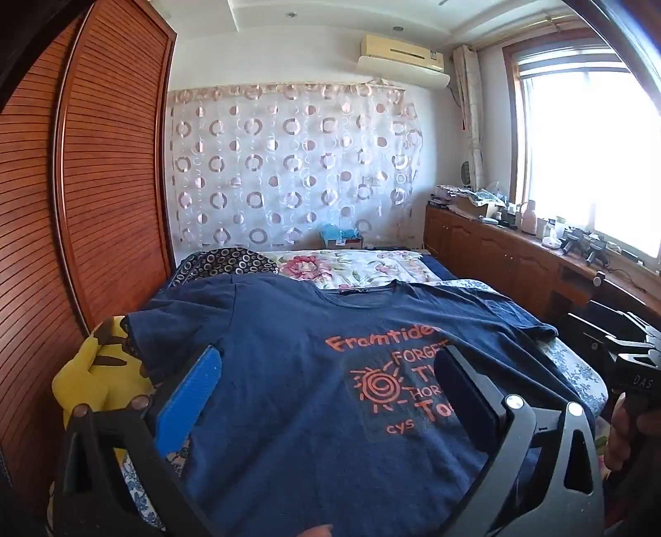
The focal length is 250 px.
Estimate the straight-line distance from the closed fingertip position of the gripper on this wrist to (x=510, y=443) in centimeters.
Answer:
10.1

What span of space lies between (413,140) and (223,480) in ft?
7.880

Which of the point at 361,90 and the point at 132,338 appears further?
the point at 361,90

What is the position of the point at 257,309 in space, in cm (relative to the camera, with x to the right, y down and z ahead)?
(-9.6, 4.8, 33.6)

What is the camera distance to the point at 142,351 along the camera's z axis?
0.223 meters

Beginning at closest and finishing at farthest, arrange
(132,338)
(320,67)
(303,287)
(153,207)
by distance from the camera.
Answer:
(132,338) → (303,287) → (153,207) → (320,67)

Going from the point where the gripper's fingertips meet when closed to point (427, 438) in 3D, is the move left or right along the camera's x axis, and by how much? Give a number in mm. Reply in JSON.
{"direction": "right", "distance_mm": 101}

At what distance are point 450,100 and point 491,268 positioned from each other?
166.4cm

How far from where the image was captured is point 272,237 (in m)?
2.117

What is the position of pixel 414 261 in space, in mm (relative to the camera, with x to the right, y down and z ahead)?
(518, -79, 1461)

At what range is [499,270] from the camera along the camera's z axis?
54.09 inches

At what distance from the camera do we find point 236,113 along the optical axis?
5.414 feet

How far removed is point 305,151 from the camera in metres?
1.886

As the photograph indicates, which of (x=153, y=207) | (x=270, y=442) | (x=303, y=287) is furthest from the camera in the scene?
(x=153, y=207)

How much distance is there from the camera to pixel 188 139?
1645 millimetres

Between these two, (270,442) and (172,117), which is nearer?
(270,442)

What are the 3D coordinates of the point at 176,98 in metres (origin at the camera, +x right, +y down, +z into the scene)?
(-1.277, -1.485, 1.469)

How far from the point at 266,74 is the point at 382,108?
1.024 metres

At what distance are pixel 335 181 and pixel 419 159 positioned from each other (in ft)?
2.652

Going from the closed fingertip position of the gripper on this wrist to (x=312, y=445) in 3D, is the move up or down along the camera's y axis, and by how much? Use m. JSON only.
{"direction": "down", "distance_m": 0.128}

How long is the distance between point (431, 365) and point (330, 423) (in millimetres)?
160

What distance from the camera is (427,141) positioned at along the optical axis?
1.967m

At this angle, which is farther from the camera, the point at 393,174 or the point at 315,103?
the point at 393,174

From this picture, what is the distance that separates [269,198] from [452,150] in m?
1.762

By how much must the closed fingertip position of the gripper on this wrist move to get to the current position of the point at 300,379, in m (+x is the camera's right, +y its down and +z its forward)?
(-0.033, 0.092, 0.156)

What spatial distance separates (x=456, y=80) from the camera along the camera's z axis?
1.585 m

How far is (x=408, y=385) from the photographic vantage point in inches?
10.87
